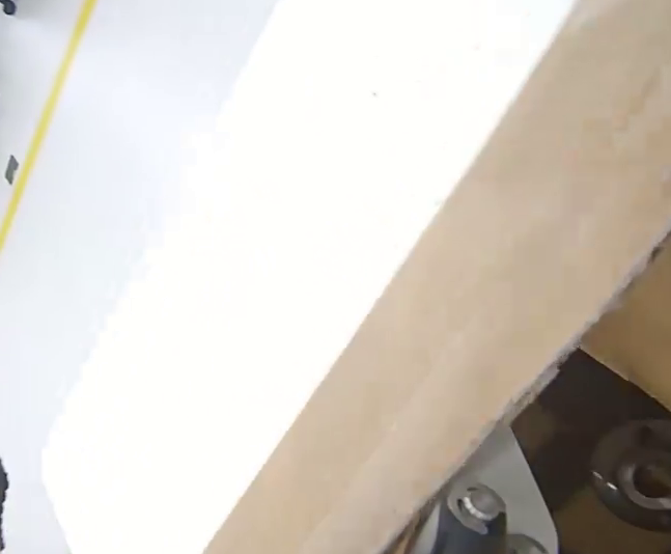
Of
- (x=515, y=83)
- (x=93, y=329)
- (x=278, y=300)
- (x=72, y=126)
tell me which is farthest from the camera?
(x=72, y=126)

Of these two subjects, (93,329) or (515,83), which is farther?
(93,329)

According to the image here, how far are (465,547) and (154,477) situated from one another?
18.82 inches

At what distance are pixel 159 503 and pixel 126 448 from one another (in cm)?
7.9

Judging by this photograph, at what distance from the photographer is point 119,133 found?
164.6cm

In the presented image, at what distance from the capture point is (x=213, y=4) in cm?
148.1

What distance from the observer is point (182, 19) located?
5.109 ft

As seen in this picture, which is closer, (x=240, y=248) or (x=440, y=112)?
(x=440, y=112)

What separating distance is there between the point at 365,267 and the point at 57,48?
7.327 ft

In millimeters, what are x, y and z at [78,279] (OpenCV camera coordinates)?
(-914, -4, 1653)

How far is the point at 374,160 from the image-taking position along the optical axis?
0.405 meters

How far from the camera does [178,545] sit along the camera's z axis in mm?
446

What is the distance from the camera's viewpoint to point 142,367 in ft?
1.671

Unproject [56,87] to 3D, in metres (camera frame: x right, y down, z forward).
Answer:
(-1.153, -0.823, 1.951)

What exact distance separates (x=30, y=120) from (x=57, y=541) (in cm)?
180.3

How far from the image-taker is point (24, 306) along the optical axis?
72.64 inches

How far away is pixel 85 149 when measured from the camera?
1.750 meters

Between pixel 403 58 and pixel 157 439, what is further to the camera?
pixel 157 439

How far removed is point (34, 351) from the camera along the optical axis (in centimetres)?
175.2

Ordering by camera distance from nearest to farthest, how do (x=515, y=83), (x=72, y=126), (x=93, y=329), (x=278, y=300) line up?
(x=515, y=83), (x=278, y=300), (x=93, y=329), (x=72, y=126)

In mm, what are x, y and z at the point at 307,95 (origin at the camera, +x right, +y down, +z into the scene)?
(-25, -153, 446)

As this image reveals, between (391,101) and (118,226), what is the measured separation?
1.383 m
